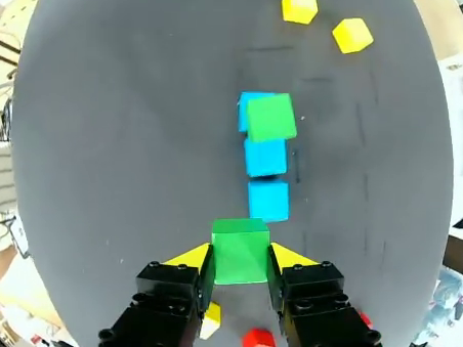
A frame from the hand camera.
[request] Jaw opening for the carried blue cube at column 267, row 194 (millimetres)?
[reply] 32 mm.
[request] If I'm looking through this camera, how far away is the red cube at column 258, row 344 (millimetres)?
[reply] 186 mm.
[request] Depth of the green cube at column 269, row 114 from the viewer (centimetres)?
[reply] 14.1 cm.
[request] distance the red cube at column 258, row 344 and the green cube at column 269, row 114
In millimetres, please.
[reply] 242 mm.
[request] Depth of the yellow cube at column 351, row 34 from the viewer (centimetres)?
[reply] 17.6 cm.
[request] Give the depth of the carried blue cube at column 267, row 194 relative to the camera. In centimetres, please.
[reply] 17.4 cm.
